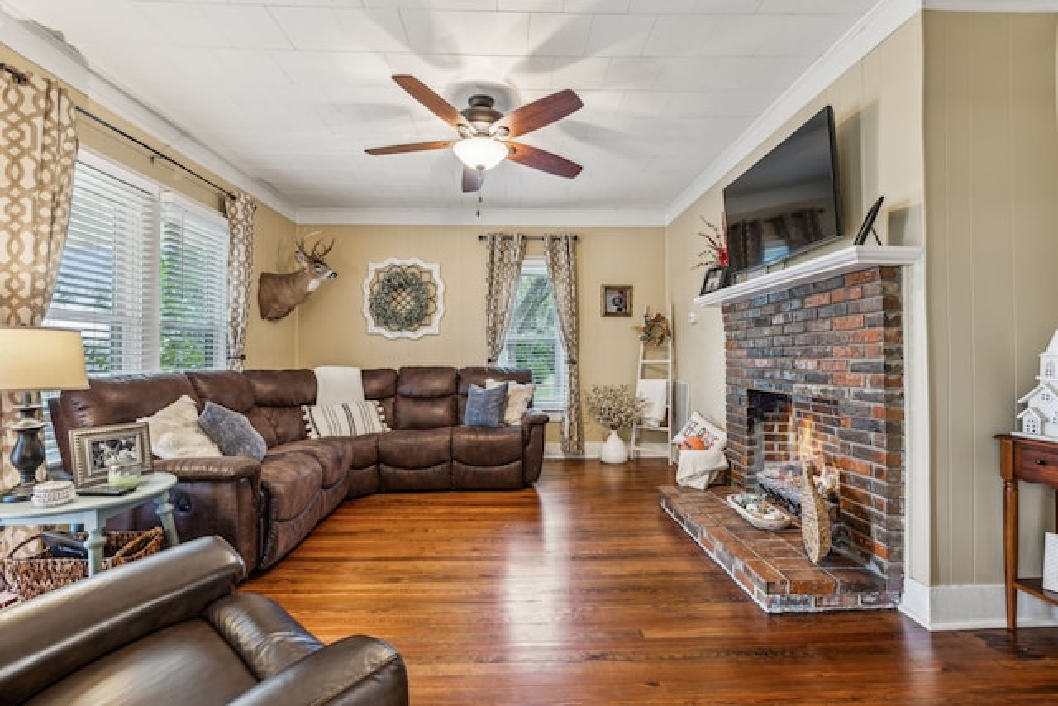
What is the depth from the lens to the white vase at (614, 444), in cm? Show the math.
Edge pixels: (614, 429), (614, 464)
Real size across the view ~ 35.1 cm
Apparent size = 464 - 429 = 35 px
Focal length ~ 500 px
Distance from the camera = focal length * real size / apparent size = 500 * 35.1 / 35 = 501.4 cm
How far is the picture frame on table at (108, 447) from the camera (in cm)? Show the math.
Edge pixels: (70, 459), (150, 450)
Real size across the view ~ 34.6 cm
Apparent size = sqrt((150 - 70)**2 + (459 - 450)**2) = 81 px
Distance from the camera = focal length * real size / apparent size = 500 * 34.6 / 81 = 213.6 cm
